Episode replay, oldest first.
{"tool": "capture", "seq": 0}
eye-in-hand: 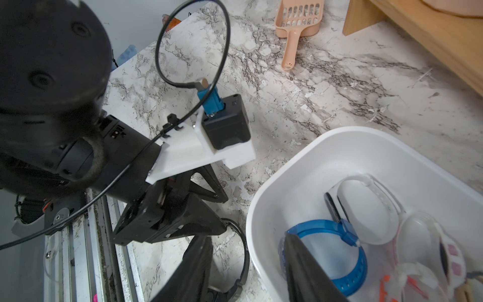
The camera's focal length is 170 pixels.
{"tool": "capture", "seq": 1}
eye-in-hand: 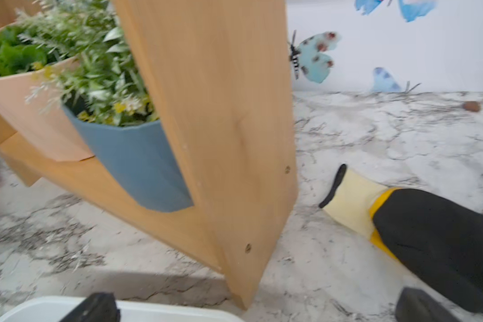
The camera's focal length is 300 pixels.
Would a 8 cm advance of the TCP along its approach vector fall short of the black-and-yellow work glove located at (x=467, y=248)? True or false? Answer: true
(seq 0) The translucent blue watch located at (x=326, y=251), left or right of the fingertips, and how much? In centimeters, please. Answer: 9.0 to the right
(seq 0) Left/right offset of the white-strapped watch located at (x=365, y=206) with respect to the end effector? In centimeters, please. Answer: 13.5 to the right
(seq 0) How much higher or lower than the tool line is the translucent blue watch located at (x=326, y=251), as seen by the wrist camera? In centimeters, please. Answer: 8.5 down
